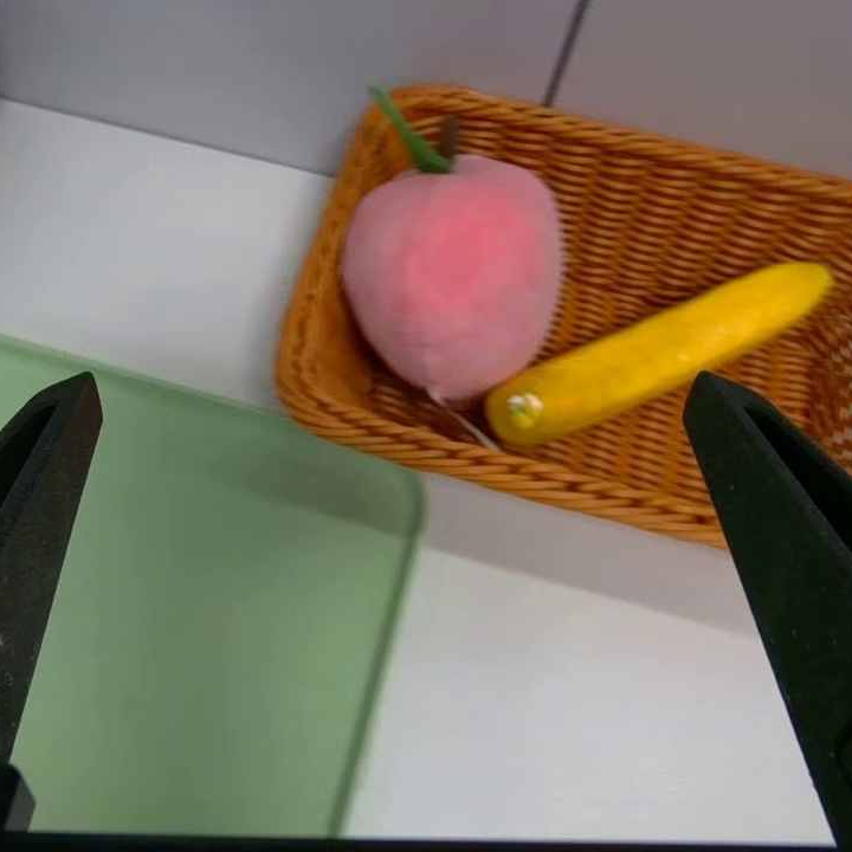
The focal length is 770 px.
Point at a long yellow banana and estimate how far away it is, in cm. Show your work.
Pixel: (654, 349)
Edge pixels: (647, 317), (678, 387)
Size in pixels = √((678 − 647)² + (387 − 317)²) = 77 px
Actual size ≈ 3.8 cm
Depth = focal length × actual size ÷ size in pixels = 770 × 3.8 ÷ 77 = 38.0 cm
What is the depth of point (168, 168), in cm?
47.1
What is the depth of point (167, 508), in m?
0.385
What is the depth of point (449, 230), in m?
0.304
